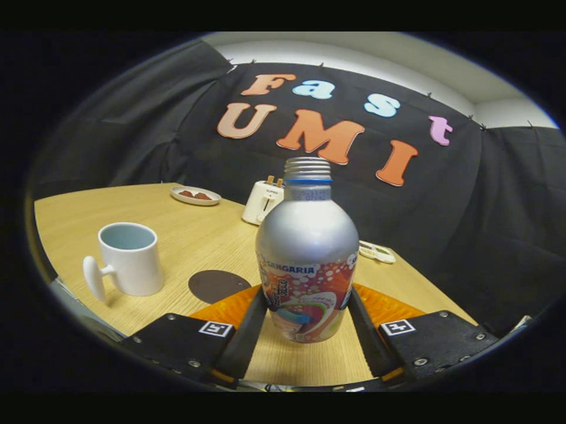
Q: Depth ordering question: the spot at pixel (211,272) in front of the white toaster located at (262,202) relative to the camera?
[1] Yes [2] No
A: [1] Yes
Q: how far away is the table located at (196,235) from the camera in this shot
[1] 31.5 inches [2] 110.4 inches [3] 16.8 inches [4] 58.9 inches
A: [3] 16.8 inches
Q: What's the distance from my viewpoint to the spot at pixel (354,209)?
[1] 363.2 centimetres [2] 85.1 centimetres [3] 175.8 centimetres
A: [2] 85.1 centimetres
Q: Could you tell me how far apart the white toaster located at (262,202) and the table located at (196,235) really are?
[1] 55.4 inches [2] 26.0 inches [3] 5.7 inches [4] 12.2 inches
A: [4] 12.2 inches
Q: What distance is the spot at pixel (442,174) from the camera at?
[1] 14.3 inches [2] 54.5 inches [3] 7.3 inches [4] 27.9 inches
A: [4] 27.9 inches
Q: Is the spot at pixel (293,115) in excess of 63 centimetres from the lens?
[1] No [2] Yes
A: [2] Yes
